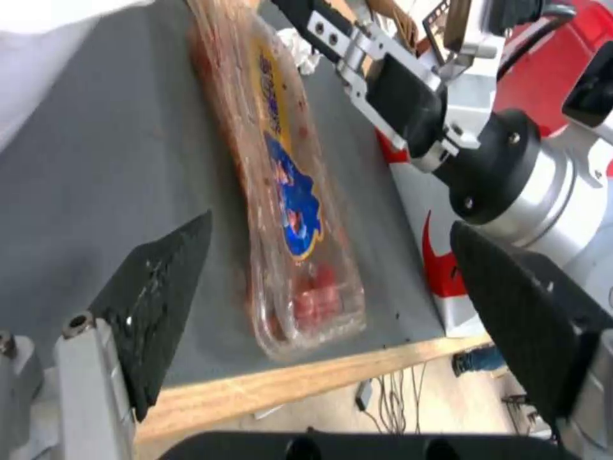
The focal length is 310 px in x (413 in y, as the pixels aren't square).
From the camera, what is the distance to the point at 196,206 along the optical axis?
7.62 inches

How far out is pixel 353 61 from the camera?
0.623 ft

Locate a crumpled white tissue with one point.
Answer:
[299,51]

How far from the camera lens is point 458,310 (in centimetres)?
40.5

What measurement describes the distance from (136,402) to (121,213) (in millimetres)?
103

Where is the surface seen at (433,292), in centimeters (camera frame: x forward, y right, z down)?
(42.8, 17.3, 6.4)

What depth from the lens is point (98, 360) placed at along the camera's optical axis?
0.065 metres

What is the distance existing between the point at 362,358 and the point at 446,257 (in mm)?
221

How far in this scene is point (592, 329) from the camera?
0.070 metres

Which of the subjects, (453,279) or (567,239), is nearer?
(567,239)

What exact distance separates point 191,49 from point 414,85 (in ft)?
0.569

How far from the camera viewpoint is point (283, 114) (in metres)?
0.223

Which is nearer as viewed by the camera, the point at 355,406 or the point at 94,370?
the point at 94,370

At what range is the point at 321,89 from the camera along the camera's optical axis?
42.1 centimetres

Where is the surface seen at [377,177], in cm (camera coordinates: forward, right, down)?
(44.9, 10.0, -5.7)

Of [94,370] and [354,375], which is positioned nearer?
[94,370]

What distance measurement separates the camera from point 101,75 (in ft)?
0.581

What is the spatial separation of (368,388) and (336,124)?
4.233 ft
